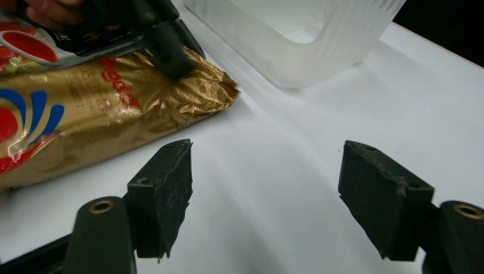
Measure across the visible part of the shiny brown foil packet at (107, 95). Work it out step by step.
Real size: about 6.7 cm
Opposite edges: (98, 59), (122, 152)
Size in pixels = sqrt((122 - 98)^2 + (152 - 59)^2) = 96 px
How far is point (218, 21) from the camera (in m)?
0.255
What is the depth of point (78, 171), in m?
0.163
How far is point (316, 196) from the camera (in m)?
0.167
